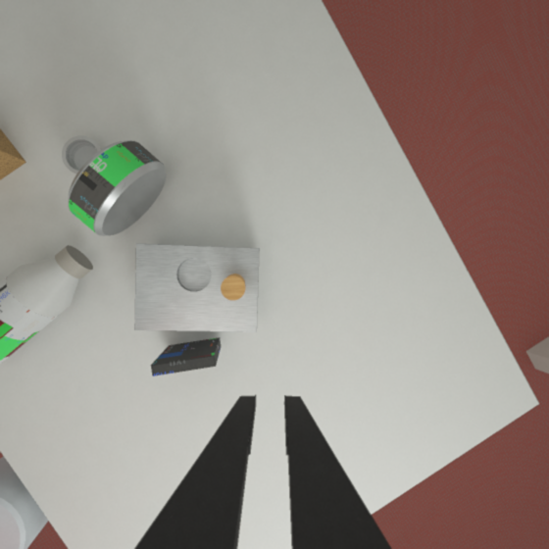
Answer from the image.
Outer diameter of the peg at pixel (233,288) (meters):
0.02 m
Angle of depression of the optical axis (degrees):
84°
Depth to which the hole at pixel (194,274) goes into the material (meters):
0.01 m
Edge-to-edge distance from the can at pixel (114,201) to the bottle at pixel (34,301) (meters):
0.03 m
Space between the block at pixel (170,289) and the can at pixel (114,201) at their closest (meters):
0.03 m
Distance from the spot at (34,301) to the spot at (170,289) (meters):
0.12 m
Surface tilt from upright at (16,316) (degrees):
66°
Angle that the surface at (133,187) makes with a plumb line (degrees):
1°
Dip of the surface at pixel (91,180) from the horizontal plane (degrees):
8°
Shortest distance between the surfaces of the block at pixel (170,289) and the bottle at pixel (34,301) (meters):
0.05 m
